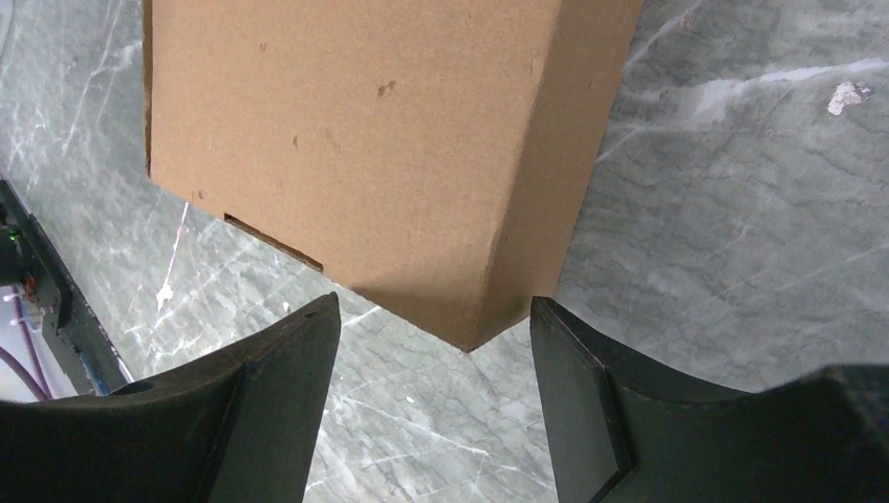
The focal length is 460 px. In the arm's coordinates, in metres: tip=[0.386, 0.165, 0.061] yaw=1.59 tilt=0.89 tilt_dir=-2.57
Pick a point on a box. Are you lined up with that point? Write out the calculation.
Box: at (377, 128)
Going straight down, the gripper lands at: (435, 306)
Offset right in the image ≈ -0.008 m
Offset up in the image ≈ 0.055 m
Image right, in the arm's axes = (cos(yaw), sin(yaw)) = (cos(1.59), sin(1.59)) = (-0.019, 1.000)
Image up, in the arm's axes = (-sin(yaw), cos(yaw)) = (-1.000, -0.019)
Move = offset right · image right + offset up · image up = -0.008 · (-0.019, 1.000) + 0.055 · (-1.000, -0.019) = (-0.055, -0.009) m
New position = tip + move = (0.386, 0.165) + (-0.055, -0.009) = (0.331, 0.156) m
Distance to move = √((-0.055)² + (-0.009)²) = 0.056 m
Lined up (within 0.02 m)? 0.056 ≥ 0.02, so no
